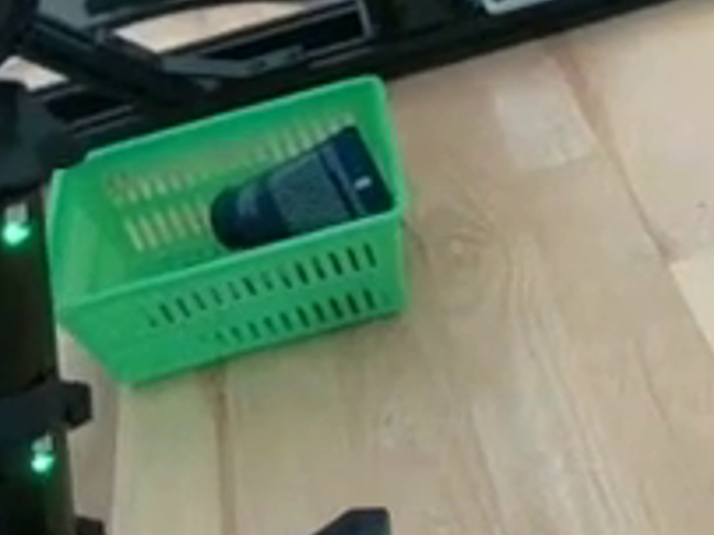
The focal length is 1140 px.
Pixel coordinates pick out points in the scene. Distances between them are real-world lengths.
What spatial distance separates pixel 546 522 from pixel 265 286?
14.9 cm

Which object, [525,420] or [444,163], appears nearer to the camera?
[525,420]

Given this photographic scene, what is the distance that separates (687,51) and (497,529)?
30.8 centimetres

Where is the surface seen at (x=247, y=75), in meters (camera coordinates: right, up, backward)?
(-0.055, 0.100, -0.624)

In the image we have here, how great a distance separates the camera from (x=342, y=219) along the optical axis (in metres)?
0.47

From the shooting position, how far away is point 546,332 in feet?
1.46

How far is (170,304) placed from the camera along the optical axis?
453 mm

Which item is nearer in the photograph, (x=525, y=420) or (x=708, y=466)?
(x=708, y=466)

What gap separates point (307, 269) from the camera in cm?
45.0

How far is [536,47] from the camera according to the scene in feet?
2.03

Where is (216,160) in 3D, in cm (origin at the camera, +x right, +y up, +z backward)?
(-6.1, 4.7, -52.9)

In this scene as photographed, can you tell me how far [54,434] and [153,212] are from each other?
25.0cm

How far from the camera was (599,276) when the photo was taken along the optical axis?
46.2 cm

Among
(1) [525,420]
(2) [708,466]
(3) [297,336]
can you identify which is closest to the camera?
(2) [708,466]

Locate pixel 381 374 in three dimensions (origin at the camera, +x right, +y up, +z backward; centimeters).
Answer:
(1.1, -4.3, -45.4)

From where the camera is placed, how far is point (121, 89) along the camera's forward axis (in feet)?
2.03

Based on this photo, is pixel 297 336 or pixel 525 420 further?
pixel 297 336

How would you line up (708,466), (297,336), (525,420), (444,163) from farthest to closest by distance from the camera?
(444,163) → (297,336) → (525,420) → (708,466)

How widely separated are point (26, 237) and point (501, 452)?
0.19 meters

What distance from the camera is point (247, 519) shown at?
41.3 centimetres

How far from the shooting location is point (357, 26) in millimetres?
666

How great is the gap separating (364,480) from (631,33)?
31.4 centimetres

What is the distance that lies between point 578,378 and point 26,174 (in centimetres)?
22.3
